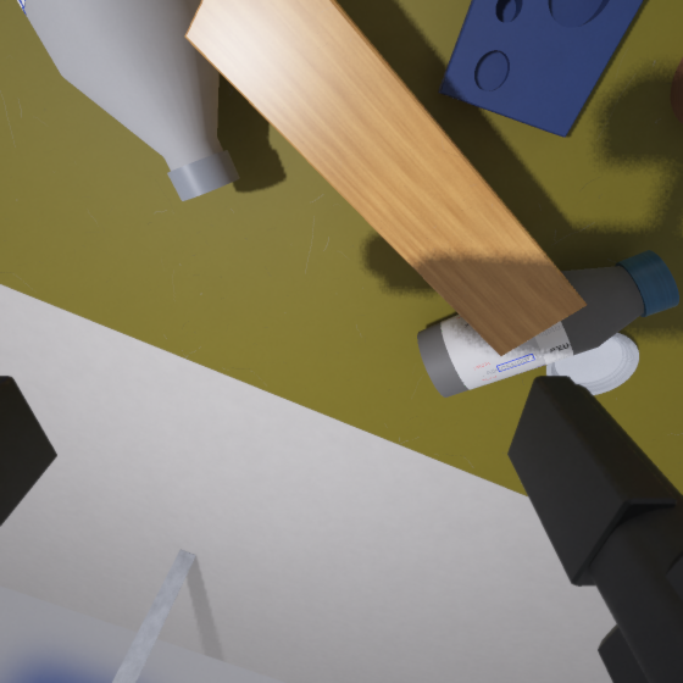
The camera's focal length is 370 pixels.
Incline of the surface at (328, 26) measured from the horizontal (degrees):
0°
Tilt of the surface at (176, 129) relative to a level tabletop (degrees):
35°
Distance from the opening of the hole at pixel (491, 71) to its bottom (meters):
0.005 m
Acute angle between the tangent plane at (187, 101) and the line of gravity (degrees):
36°
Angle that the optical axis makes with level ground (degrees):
55°
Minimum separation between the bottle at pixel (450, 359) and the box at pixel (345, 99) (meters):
0.004 m
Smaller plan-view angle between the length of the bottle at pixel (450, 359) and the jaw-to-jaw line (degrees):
33°
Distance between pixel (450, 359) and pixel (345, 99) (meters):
0.136 m
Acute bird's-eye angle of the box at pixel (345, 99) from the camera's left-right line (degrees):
42°
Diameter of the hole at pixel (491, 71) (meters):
0.014 m
